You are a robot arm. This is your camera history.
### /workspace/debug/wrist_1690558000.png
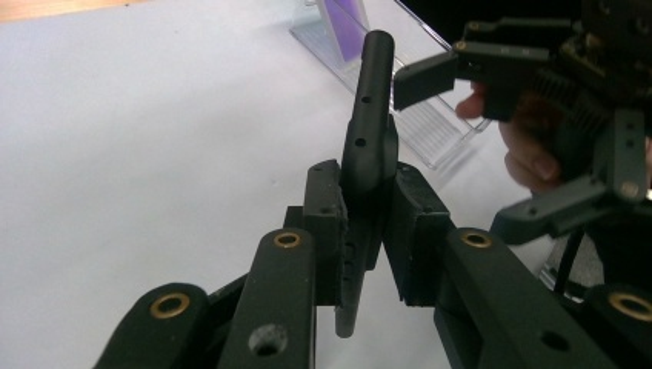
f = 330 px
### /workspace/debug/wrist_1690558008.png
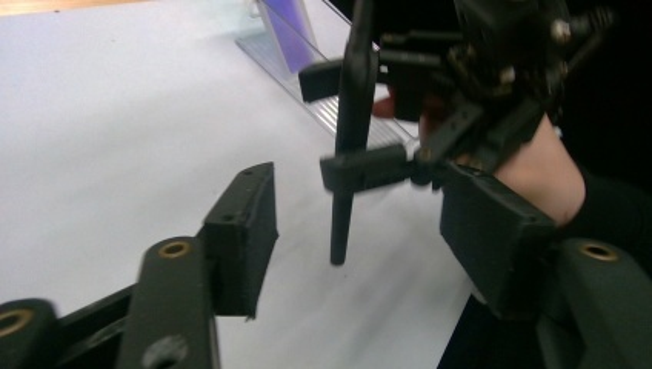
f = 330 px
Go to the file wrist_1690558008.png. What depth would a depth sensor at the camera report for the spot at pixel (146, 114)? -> 31.1 cm
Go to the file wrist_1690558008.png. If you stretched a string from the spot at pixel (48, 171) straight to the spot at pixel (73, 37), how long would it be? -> 15.5 cm
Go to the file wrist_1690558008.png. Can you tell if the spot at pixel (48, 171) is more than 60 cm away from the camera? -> no
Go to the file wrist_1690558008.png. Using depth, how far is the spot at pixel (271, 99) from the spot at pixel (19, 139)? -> 22.9 cm
